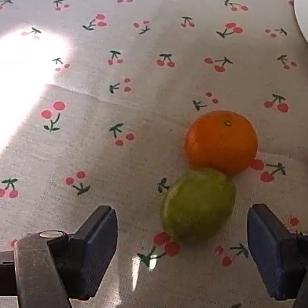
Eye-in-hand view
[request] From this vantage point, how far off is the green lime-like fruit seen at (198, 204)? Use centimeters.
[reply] Roughly 17.5 cm.
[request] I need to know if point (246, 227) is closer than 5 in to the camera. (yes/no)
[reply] No
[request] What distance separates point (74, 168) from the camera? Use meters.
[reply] Estimated at 0.206 m.
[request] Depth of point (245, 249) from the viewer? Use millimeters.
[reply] Somewhere near 186 mm.
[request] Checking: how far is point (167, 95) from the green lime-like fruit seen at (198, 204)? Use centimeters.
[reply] Just about 8.0 cm.
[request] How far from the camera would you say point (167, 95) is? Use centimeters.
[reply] Close to 23.5 cm.
